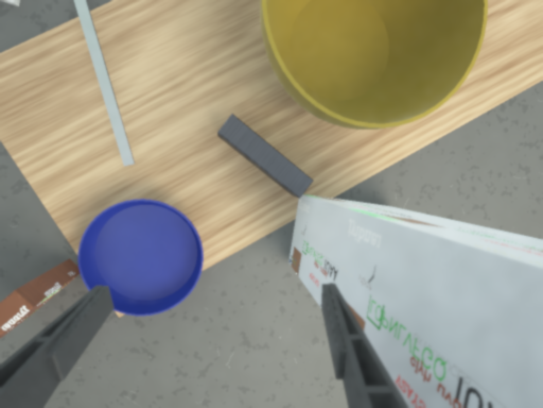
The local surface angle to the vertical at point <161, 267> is 90°.
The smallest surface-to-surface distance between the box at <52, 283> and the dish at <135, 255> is 8 mm.
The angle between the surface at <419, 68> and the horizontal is 60°.
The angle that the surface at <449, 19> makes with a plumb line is 15°.
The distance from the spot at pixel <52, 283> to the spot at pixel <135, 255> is 59 mm.
